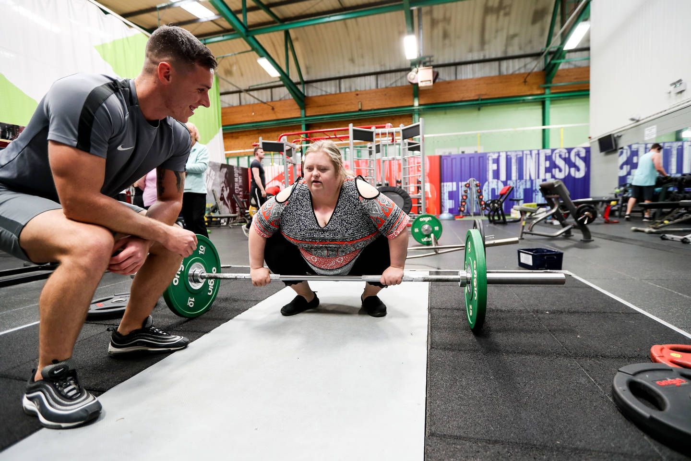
1. Out of the black nike air max sneaker located at (145, 340) and the green bumper plate located at (475, 280), which has the greater longest dimension?
the green bumper plate
2. For the blue plastic crate and the barbell located at (470, 278), whose distance to the camera is larger?
the blue plastic crate
3. For this image, determine the depth of the black nike air max sneaker located at (145, 340).
1.59 m
4. Tell me how far into the scene the black weight plate on floor located at (108, 307) sits, measured from the camera.
2.12 m
